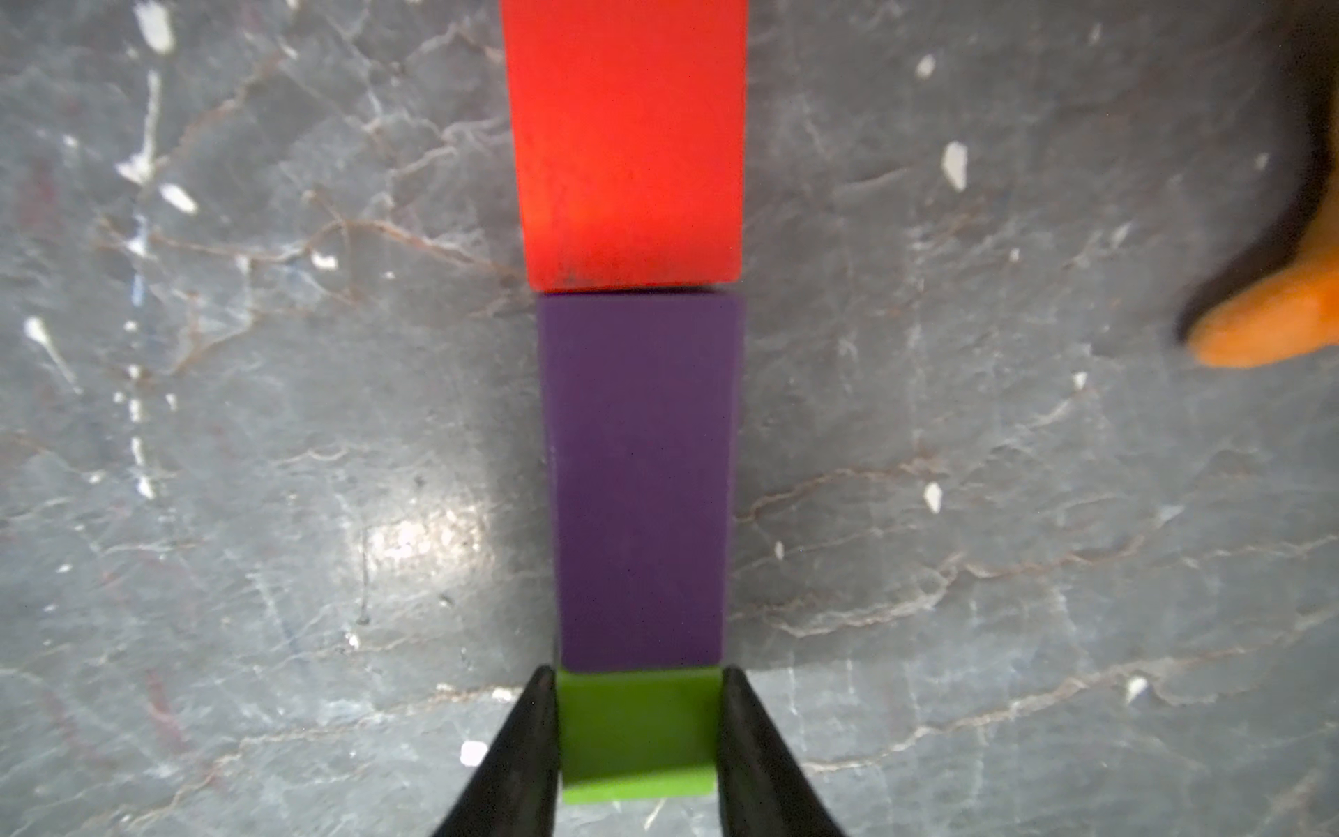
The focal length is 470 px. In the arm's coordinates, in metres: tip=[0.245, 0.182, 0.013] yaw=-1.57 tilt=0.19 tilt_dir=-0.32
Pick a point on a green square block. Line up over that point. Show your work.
Green square block: at (639, 722)
Going straight down, the gripper lands at: (651, 686)
Offset right in the image ≈ -0.003 m
Offset up in the image ≈ 0.005 m, after correcting for the viewing angle (in raw pixels, the point is below the landing spot)
Image right, in the arm's axes = (cos(yaw), sin(yaw)) = (cos(-1.57), sin(-1.57)) = (0.001, -1.000)
Image up, in the arm's axes = (-sin(yaw), cos(yaw)) = (1.000, 0.001)
Move = offset right × image right + offset up × image up = -0.003 × (0.001, -1.000) + 0.005 × (1.000, 0.001) = (0.005, 0.003) m
Target = tip + move = (0.245, 0.182) + (0.005, 0.003) = (0.250, 0.185) m
Length of the move = √(0.005² + 0.003²) = 0.006 m
Already lined up (within 0.02 m)? 0.006 < 0.02, so yes
